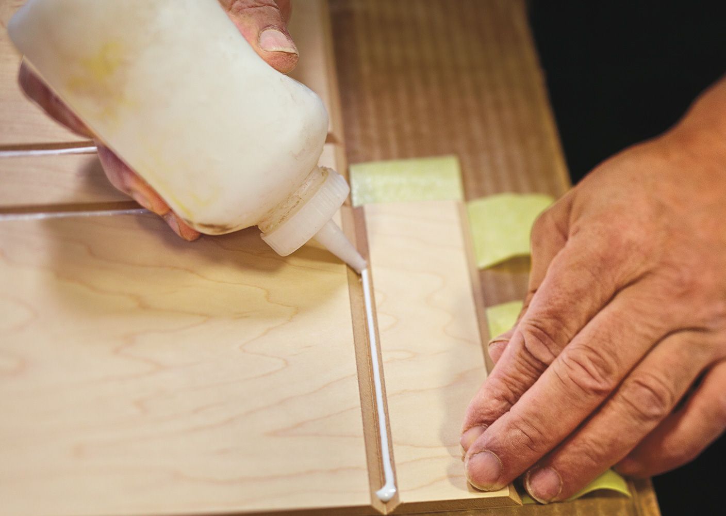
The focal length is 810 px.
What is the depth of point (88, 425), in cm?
26.7
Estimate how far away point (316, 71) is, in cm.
34.3
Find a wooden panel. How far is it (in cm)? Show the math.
Position in the image: (427, 349)
Edge pixels: (414, 203), (442, 508)
Apparent span = sqrt((442 - 414)**2 + (508 - 203)**2) = 306 px
Actual span ~ 11.5 cm
Depth = focal length * actual span / apparent span = 810 * 11.5 / 306 = 30.4 cm
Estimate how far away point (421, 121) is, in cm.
41.0
